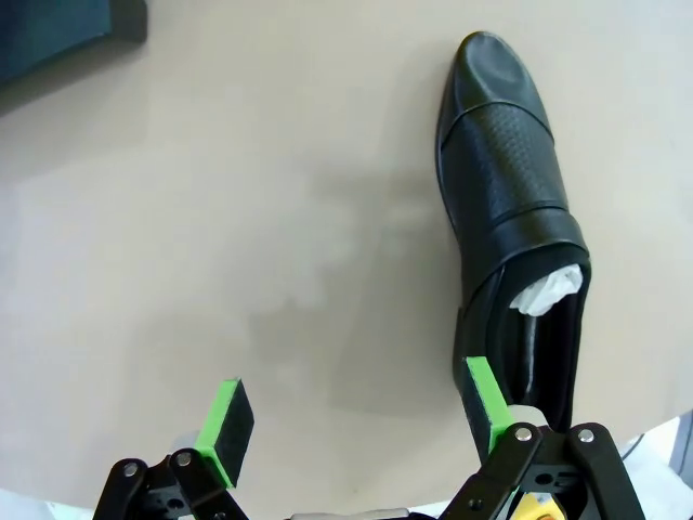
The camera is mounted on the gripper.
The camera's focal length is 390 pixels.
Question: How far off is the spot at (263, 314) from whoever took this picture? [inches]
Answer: 10.9 in

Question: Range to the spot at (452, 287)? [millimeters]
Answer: 281 mm

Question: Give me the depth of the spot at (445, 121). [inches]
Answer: 9.7 in

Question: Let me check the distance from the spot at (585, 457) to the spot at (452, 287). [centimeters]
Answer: 20.9 cm

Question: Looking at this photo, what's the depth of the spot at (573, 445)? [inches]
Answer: 3.2 in

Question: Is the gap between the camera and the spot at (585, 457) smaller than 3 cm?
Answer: no

